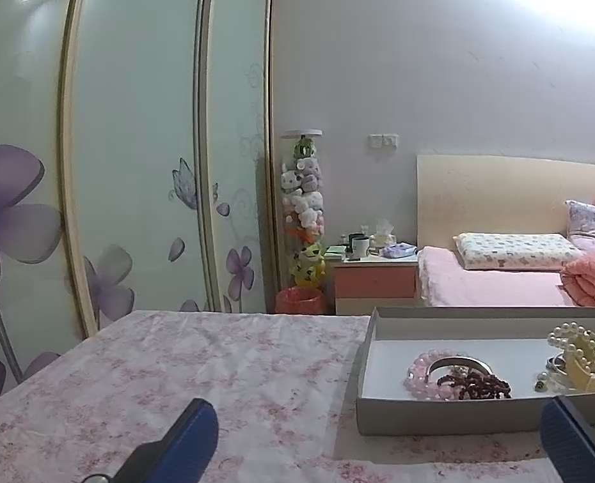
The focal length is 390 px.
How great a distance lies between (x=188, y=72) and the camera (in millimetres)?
1477

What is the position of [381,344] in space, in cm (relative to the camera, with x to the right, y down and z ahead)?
(9.5, 11.7, 43.3)

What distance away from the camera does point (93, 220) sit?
1.001 m

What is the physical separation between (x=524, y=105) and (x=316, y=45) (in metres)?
1.325

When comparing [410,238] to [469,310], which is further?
[410,238]

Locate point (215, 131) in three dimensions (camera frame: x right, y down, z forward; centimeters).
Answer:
(-38.3, -49.8, 171.0)

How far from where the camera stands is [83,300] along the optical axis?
88.5 centimetres

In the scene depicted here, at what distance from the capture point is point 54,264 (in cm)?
81.0

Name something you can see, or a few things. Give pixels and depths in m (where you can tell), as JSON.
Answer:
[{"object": "pink bead bracelet", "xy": [421, 376]}, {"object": "dark red bead bracelet", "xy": [478, 386]}, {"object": "bedside cabinet", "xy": [375, 279], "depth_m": 2.028}, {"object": "shallow grey tray", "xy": [522, 421], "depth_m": 0.237}, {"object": "pearl string", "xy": [574, 340]}, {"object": "cream watch", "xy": [589, 376], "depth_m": 0.258}]

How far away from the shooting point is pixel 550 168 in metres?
1.951

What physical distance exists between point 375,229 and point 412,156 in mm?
488

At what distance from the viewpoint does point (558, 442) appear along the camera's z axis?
0.240ft

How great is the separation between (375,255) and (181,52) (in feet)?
4.696

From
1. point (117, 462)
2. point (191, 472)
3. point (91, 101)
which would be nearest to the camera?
point (191, 472)

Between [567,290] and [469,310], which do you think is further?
[567,290]

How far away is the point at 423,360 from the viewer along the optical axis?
1.180 feet

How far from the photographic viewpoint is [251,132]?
2137 mm

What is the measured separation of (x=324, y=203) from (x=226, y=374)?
2.038 meters
